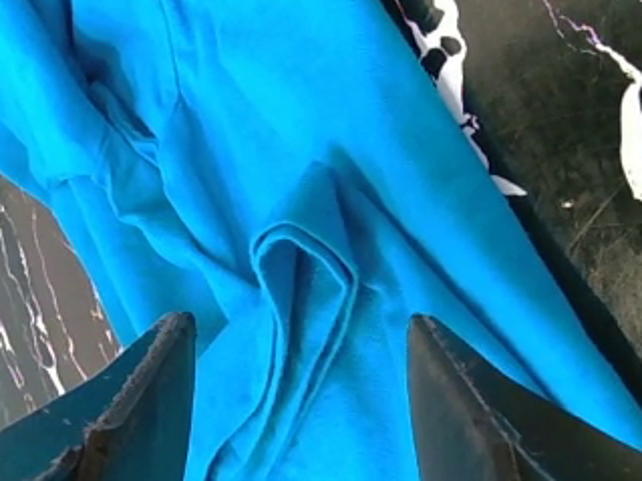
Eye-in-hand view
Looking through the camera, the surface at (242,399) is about 22.9 cm away.
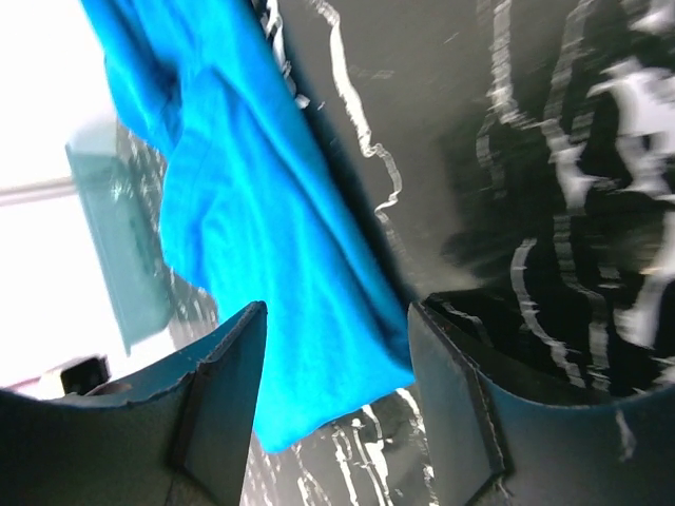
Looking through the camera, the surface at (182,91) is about 27.4 cm away.
